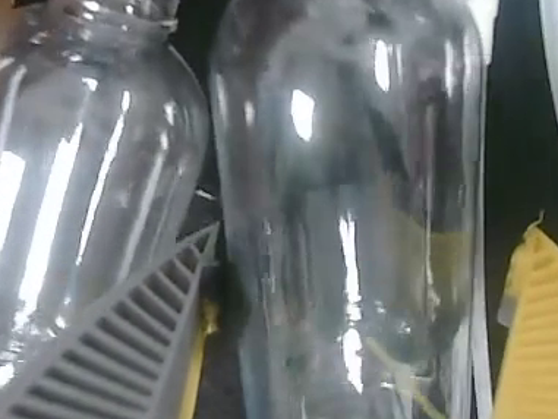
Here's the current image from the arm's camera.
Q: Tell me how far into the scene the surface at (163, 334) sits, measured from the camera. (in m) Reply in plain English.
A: Somewhere near 0.104 metres.
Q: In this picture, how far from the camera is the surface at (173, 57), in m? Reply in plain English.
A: It's about 0.107 metres away.
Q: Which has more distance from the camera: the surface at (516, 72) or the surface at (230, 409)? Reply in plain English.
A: The farther one is the surface at (230, 409).
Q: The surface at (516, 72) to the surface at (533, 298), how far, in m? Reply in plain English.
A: About 0.045 metres apart.
